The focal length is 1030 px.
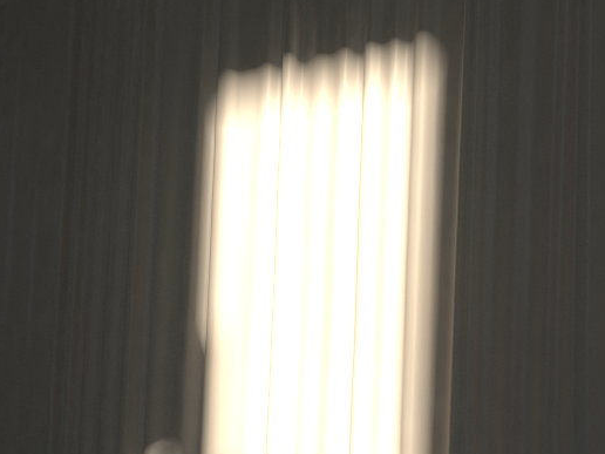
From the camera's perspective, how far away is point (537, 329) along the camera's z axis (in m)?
6.74

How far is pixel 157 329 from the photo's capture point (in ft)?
26.6

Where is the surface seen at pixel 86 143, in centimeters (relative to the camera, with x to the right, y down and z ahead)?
(-184, -71, 889)

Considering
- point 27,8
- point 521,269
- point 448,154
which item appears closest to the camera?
point 521,269

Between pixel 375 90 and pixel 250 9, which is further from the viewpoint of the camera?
pixel 250 9

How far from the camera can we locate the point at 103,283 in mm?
8542

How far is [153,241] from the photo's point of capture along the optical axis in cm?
844

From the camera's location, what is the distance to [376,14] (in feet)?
25.6

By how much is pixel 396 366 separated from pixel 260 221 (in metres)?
1.57

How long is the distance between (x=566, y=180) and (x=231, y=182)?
98.9 inches

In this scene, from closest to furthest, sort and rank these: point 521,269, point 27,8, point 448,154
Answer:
point 521,269 → point 448,154 → point 27,8

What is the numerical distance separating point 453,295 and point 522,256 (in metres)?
0.49

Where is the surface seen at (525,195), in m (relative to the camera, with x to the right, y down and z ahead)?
(1.42, -0.18, 7.00)

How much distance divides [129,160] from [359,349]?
8.83 ft

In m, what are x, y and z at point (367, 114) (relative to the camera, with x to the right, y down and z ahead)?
(0.44, -0.77, 7.64)

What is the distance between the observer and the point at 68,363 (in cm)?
845

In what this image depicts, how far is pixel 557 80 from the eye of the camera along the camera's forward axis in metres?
7.06

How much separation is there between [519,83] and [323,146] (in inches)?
56.3

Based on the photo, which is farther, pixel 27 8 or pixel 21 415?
pixel 27 8

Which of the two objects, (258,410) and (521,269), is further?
(258,410)

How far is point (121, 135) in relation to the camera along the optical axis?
8.69m

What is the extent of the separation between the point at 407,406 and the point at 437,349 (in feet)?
1.43

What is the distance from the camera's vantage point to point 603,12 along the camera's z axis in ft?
23.2
